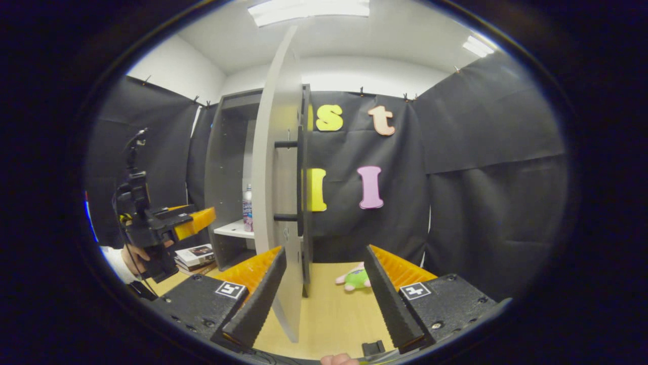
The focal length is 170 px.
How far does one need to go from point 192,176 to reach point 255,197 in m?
1.138

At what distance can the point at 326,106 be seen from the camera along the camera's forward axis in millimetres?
1009

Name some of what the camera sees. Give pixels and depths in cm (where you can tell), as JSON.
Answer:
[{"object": "small plush toy", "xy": [357, 278], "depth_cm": 59.3}, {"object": "wooden tabletop", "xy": [334, 309], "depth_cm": 46.5}, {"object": "door", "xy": [276, 192]}, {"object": "bottle", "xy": [247, 208]}]

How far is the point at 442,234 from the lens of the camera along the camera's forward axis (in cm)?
74.3

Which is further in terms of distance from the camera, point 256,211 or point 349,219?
point 349,219

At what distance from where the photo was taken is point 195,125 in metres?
0.867

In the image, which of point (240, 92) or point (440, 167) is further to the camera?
point (440, 167)

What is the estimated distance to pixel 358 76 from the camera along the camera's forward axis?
3.341 ft

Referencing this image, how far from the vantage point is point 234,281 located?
0.076 meters

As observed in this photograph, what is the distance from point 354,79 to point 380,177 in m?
0.908

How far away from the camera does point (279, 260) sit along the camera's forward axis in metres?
0.124

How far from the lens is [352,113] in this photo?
1.010 meters

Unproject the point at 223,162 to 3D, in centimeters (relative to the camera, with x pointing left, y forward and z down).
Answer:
(42.8, 57.8, -11.3)

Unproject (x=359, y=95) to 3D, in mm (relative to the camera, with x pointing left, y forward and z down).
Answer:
(-250, 1012, -768)

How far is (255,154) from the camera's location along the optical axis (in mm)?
147

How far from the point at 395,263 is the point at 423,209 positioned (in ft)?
3.229

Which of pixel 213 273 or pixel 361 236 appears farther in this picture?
pixel 361 236

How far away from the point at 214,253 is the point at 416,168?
1178mm
